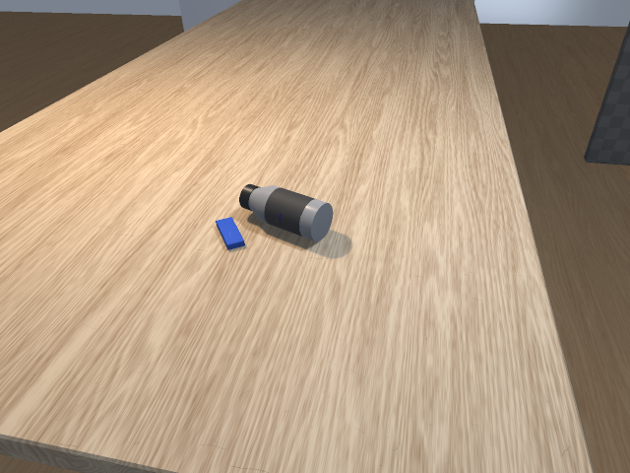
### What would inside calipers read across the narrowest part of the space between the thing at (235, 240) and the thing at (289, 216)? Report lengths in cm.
1.7

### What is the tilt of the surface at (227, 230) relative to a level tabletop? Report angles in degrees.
1

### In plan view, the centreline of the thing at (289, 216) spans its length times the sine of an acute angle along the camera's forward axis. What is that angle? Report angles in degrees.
34

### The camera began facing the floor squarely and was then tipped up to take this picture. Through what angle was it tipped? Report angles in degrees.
54

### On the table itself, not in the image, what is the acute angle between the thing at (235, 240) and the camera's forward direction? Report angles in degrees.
22

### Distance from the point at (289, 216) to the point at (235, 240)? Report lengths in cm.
6.5

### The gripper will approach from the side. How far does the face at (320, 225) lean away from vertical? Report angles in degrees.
0

